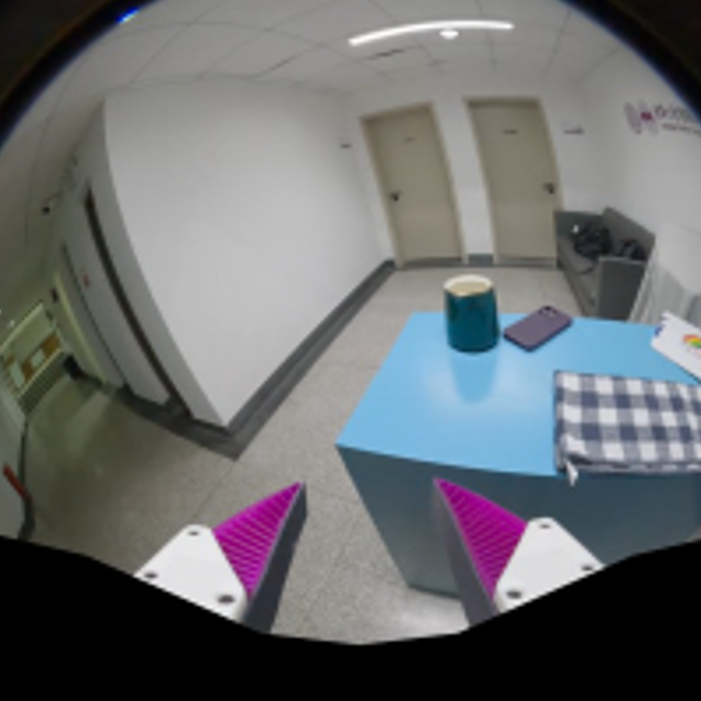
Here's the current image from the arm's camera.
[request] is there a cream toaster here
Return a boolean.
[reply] False
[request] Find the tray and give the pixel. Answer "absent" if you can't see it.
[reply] absent
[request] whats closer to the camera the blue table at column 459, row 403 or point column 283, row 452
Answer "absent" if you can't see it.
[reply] blue table at column 459, row 403
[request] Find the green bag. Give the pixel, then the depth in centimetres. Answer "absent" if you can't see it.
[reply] absent
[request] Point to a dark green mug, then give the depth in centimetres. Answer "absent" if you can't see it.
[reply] column 473, row 315, 50 centimetres
